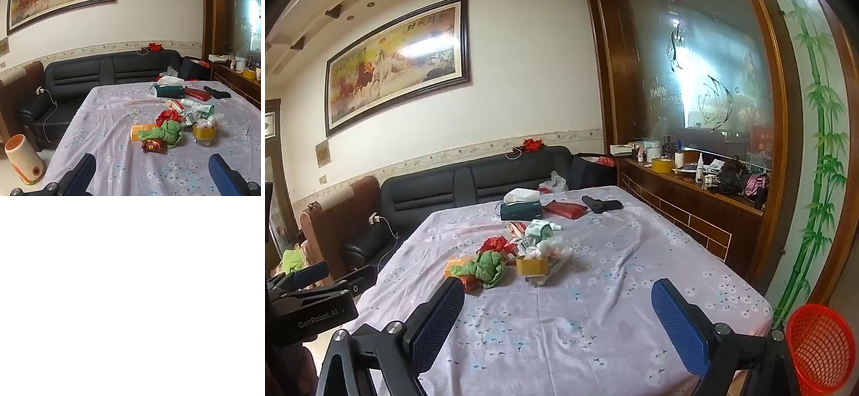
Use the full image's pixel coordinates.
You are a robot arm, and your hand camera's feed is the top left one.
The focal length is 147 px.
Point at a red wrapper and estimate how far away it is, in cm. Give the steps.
Position in the image: (154, 145)
Edges: (143, 143), (166, 147)
Size in the image = √((166 - 143)² + (147 - 143)²) = 23 px
True size ≈ 6.7 cm
Depth = focal length × true size / size in the image = 147 × 6.7 / 23 = 42.8 cm
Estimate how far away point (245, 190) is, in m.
0.063
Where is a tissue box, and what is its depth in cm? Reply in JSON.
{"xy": [169, 91], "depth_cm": 70.9}
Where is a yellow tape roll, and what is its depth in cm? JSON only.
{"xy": [204, 133], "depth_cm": 40.7}
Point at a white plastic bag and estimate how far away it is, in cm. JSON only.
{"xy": [211, 121], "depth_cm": 41.9}
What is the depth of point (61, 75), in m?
1.564
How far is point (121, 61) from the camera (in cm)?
162.8
